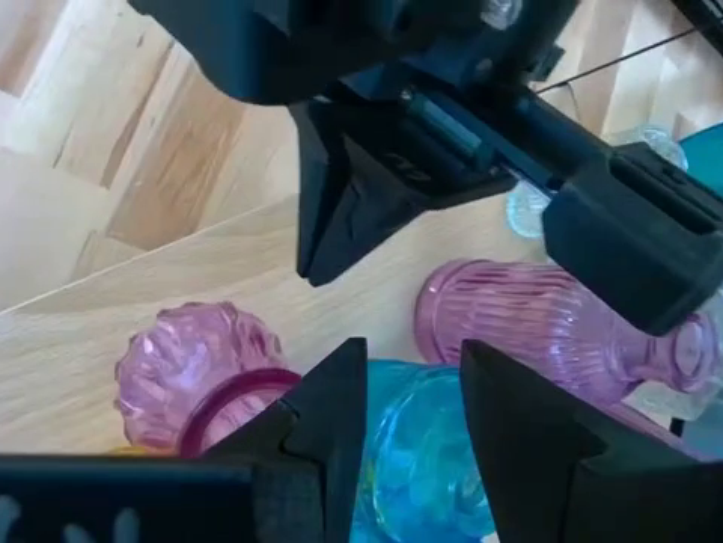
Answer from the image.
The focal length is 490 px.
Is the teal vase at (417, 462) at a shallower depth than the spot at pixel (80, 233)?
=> Yes.
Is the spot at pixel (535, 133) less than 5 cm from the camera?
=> No.
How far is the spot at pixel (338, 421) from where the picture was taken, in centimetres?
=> 6.7
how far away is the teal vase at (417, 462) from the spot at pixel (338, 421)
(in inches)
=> 4.3
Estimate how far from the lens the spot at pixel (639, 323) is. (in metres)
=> 0.090
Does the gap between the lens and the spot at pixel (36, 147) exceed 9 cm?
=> Yes.
